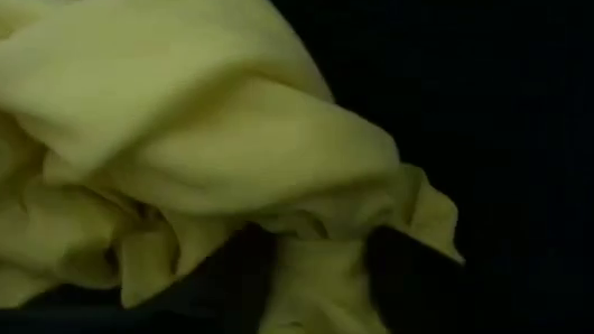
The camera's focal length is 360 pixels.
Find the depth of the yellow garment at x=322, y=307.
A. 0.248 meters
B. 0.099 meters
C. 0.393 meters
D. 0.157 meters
B
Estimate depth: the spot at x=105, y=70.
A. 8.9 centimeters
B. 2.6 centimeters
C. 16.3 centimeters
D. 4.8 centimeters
A
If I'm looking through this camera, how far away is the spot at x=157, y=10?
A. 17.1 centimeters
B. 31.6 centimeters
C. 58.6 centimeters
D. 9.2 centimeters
D
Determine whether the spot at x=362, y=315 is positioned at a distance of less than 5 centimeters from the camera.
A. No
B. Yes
A
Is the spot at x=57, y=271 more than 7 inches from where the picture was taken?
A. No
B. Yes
A
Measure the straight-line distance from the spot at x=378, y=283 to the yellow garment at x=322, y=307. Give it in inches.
0.7 inches
